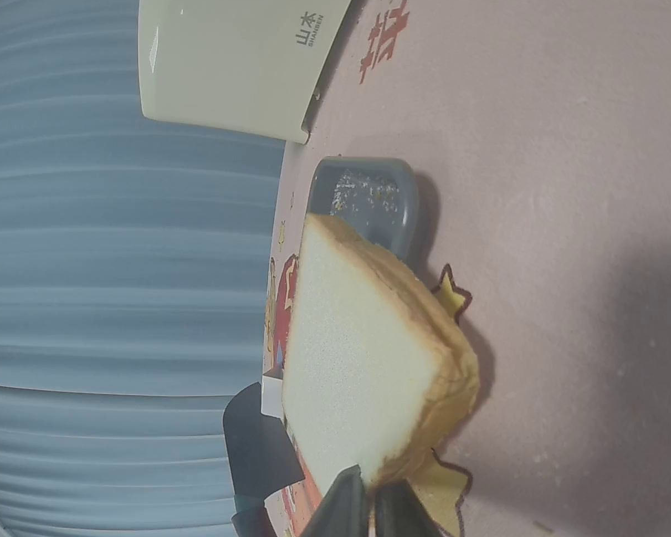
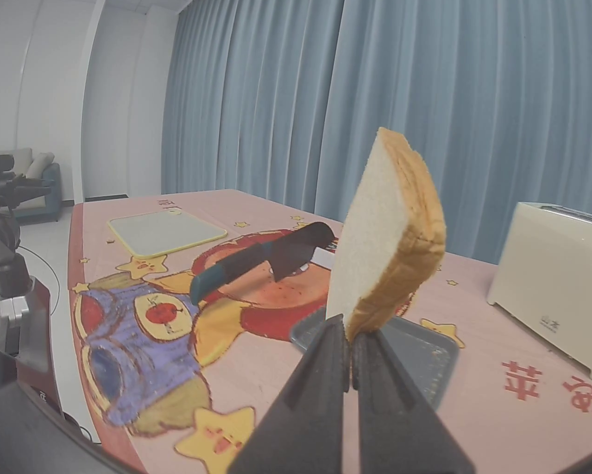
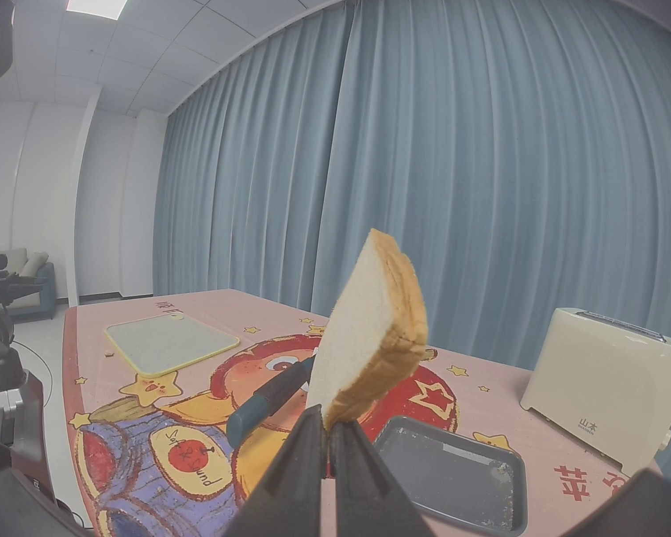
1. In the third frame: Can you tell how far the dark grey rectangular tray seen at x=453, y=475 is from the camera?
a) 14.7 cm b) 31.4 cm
a)
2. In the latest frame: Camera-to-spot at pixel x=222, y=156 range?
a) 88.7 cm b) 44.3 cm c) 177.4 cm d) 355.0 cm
c)
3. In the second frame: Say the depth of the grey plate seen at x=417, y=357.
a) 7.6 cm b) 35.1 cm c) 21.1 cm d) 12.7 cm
c)
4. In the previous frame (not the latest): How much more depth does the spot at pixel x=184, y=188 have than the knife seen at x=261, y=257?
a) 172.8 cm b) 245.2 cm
b)
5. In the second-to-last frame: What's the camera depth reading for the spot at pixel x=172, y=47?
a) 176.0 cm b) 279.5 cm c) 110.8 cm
b)
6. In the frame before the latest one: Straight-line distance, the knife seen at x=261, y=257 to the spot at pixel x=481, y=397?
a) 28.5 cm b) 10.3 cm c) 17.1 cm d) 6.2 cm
a)
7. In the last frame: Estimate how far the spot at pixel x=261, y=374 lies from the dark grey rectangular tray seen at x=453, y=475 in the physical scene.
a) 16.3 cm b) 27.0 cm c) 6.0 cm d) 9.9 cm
b)
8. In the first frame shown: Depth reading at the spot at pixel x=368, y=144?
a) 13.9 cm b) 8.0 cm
a)
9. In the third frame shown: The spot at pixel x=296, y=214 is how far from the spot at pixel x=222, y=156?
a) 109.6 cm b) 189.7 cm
a)
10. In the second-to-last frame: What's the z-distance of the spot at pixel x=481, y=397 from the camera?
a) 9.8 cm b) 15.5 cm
b)
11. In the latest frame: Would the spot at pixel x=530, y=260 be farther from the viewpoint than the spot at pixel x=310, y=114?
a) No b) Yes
a)
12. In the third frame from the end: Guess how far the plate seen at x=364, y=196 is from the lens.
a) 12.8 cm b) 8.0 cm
a)
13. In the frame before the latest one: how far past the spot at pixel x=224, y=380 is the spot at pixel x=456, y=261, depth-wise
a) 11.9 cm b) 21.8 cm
b)
